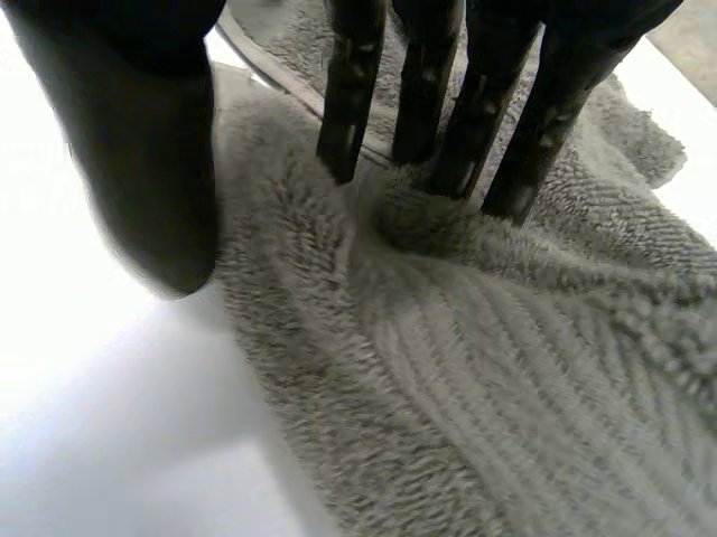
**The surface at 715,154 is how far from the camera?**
The depth is 0.441 m.

